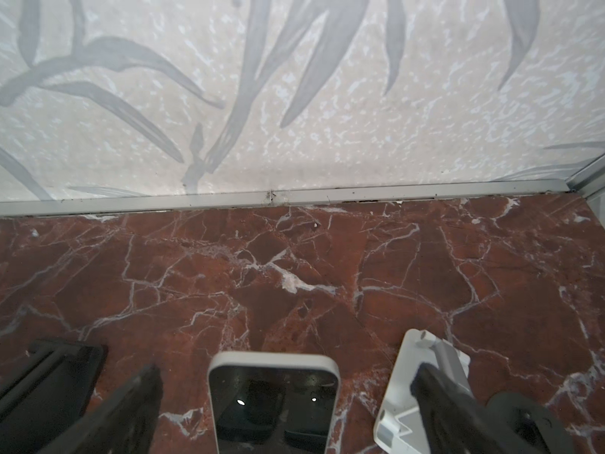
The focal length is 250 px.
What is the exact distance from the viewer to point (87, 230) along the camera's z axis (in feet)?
1.01

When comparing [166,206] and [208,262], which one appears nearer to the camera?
[208,262]

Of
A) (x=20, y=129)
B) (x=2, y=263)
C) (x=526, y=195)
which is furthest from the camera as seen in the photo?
(x=526, y=195)

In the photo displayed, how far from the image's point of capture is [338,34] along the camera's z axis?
0.23 metres

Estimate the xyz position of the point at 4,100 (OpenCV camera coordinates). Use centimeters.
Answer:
(-28.9, -11.6, 22.8)

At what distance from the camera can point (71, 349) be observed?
8.84 inches

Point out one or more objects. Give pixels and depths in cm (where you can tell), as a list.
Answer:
- black stand [30, 392]
- white stand [402, 377]: 26.1 cm

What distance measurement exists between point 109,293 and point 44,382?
0.292 feet

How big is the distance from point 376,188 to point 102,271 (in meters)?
0.37

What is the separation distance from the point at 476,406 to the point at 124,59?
12.25 inches

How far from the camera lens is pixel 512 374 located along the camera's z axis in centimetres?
28.0

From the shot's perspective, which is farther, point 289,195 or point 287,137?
point 289,195

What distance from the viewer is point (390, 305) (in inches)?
11.86

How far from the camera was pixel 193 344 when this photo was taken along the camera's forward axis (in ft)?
0.86

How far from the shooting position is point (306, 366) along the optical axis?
130 mm

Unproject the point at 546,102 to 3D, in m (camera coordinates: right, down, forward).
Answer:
(0.276, -0.133, 0.313)

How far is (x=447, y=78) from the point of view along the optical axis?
0.27 meters

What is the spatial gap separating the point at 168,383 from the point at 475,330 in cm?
33.2
